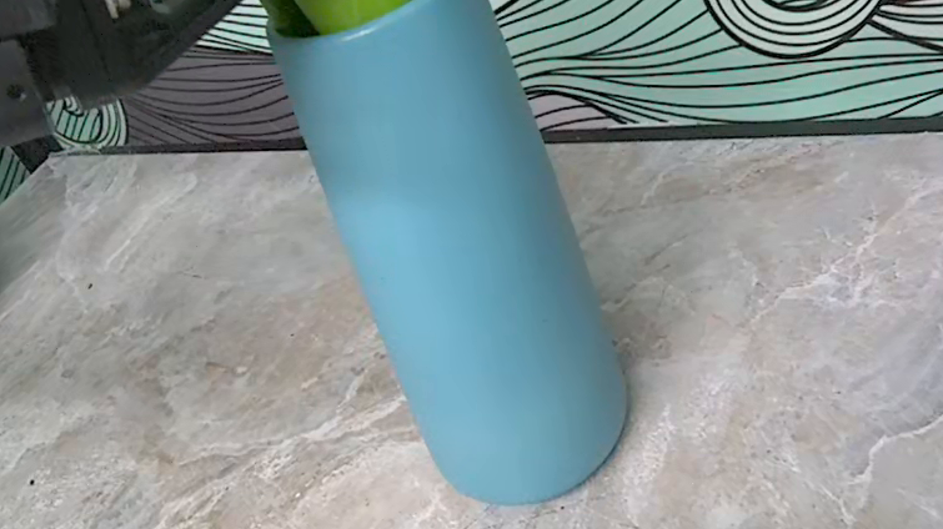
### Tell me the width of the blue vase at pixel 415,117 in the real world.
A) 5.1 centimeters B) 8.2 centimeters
B) 8.2 centimeters

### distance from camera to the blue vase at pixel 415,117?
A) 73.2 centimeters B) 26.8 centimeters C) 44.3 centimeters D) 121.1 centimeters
B) 26.8 centimeters

